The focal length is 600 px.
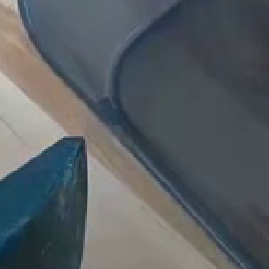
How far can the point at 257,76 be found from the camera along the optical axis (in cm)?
19.4

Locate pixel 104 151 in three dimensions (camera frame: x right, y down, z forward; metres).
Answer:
(-0.009, 0.005, 0.193)

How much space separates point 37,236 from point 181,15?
137mm

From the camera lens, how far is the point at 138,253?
0.19 m

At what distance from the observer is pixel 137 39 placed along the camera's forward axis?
7.81 inches

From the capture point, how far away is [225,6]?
0.20m

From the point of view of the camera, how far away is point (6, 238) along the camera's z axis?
0.07m

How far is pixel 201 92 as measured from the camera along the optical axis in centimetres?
19.4

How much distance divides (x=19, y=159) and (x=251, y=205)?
0.243ft

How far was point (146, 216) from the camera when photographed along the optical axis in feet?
0.62

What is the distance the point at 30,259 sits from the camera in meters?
0.07

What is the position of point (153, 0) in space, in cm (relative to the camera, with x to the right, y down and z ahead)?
(0.7, -4.6, 20.1)

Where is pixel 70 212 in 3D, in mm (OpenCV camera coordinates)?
(-9, 11, 92)

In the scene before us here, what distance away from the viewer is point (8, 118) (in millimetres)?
196
